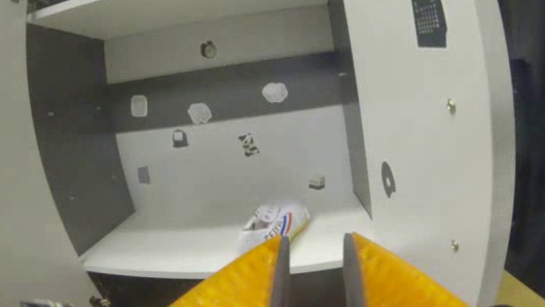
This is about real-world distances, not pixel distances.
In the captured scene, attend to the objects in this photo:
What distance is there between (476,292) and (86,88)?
2.358 feet

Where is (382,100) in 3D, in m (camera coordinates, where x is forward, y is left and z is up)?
(0.300, -0.105, 0.056)

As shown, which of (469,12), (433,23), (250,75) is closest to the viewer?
(469,12)

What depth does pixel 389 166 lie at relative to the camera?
31.7cm

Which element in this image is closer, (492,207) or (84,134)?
(492,207)

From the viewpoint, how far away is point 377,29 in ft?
0.871

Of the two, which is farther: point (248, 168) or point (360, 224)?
point (248, 168)

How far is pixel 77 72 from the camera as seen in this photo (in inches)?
22.48

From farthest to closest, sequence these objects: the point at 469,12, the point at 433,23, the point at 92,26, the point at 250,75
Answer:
the point at 250,75
the point at 92,26
the point at 433,23
the point at 469,12

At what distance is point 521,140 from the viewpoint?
769mm

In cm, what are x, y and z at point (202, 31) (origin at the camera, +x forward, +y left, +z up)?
(66.3, 15.9, 29.3)

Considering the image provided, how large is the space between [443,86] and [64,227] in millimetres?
590

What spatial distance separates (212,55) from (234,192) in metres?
0.345

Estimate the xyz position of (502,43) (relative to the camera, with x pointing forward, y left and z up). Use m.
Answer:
(0.116, -0.104, 0.053)

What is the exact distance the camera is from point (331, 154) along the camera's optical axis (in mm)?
717

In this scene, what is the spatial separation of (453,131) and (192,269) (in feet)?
1.498

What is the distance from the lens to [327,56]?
0.666 meters

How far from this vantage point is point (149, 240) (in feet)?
1.961

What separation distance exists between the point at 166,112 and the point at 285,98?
0.267 meters

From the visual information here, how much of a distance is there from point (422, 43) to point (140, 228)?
0.664 m

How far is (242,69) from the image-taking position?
2.230ft

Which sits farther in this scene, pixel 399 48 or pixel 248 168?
pixel 248 168

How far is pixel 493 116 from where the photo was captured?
12.5cm
